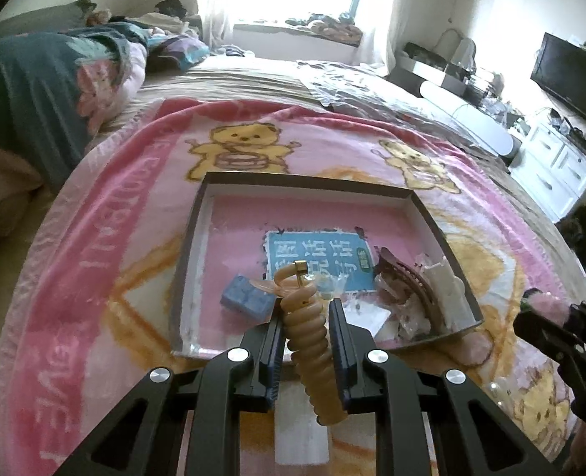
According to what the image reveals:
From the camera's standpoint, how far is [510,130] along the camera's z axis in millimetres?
1170

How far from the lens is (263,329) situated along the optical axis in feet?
0.310

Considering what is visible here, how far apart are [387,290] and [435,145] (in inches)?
24.16

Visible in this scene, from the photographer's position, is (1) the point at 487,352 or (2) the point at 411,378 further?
(1) the point at 487,352

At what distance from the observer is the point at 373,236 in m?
0.322

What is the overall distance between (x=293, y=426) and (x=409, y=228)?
0.301 metres

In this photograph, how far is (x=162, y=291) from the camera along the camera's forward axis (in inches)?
8.88

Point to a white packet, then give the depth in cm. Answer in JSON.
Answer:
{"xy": [303, 434], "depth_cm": 14.0}

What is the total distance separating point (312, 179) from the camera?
1.085 feet

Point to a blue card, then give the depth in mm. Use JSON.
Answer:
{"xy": [320, 264], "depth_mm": 273}

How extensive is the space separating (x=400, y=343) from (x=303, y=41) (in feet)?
9.143

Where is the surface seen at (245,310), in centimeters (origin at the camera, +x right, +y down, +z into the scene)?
(-3.9, 6.0, 20.4)

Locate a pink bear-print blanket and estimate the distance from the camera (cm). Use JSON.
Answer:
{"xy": [99, 272], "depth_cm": 22.3}

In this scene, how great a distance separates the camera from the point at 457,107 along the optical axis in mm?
1506

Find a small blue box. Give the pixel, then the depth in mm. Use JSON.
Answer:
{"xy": [247, 299], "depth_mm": 207}

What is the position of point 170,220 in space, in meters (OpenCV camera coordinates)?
(-0.150, -0.022, 0.288)

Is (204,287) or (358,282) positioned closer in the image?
(204,287)

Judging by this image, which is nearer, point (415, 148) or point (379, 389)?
point (379, 389)

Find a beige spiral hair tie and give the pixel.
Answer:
[309, 343]

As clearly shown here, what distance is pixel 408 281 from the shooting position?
238 mm

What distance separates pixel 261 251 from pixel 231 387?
0.214 meters

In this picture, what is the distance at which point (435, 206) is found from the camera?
40.8cm

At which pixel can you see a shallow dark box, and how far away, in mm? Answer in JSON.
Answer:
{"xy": [307, 181], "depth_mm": 332}
